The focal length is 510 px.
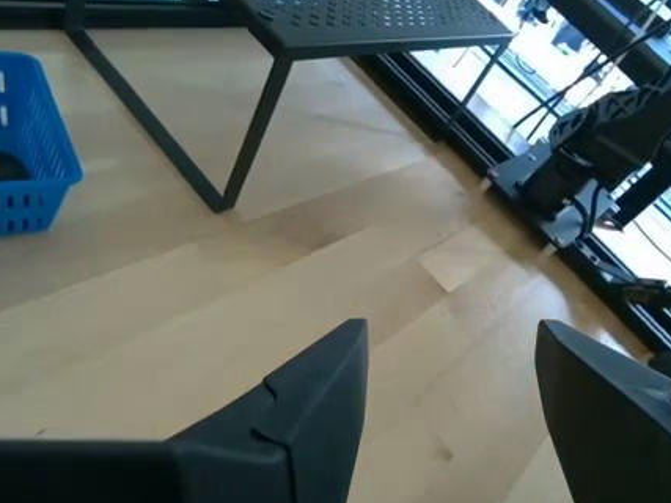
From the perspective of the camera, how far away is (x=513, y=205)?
0.571m

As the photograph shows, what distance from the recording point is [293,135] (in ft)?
1.673

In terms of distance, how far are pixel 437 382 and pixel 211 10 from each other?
454 mm

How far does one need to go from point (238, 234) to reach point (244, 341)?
92 millimetres

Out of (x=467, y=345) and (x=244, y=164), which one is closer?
(x=244, y=164)

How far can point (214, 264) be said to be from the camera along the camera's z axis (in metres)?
0.378

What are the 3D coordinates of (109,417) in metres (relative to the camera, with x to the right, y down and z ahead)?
(-0.120, 0.089, 0.289)

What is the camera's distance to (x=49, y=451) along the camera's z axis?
38 mm

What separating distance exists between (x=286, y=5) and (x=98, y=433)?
0.902 ft

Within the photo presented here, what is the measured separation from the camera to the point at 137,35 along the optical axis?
50.8 centimetres

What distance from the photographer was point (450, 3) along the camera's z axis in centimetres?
48.4

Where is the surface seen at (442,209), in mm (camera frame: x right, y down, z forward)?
(115, -45, 534)

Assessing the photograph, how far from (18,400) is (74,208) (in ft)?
0.442

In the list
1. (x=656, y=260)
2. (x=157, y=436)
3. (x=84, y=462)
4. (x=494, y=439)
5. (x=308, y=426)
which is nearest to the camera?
(x=84, y=462)

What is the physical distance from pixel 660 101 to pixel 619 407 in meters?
0.463

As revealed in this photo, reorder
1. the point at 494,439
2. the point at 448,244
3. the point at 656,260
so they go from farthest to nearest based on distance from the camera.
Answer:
1. the point at 656,260
2. the point at 448,244
3. the point at 494,439

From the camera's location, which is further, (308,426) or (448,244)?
(448,244)

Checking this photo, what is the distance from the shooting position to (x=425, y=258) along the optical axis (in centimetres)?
47.4

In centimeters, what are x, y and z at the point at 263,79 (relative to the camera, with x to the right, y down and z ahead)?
(-7.4, -18.1, 54.9)

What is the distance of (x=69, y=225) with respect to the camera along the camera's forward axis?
0.354 m

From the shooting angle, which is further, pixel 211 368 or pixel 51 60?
pixel 51 60

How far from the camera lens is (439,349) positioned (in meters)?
0.409

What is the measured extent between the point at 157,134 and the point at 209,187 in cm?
6.6
